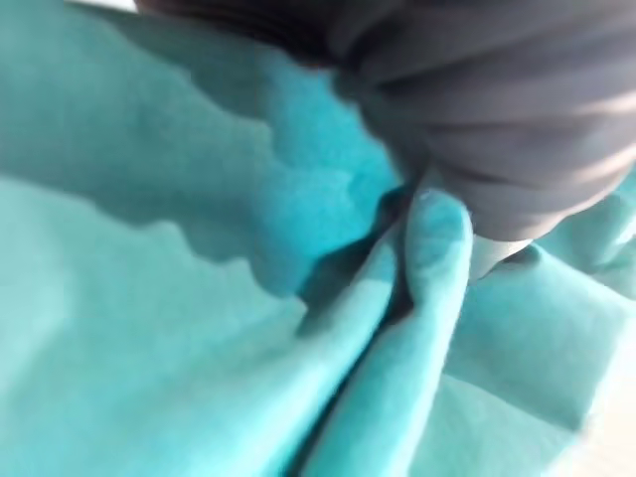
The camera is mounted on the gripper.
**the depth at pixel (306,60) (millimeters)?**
around 77mm

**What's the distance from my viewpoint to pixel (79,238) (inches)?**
around 2.8in

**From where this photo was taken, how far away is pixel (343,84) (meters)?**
around 0.074m

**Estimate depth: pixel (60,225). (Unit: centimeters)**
around 7.0cm

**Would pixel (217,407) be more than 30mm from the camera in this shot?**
yep

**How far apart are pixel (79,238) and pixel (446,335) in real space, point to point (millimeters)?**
around 84mm

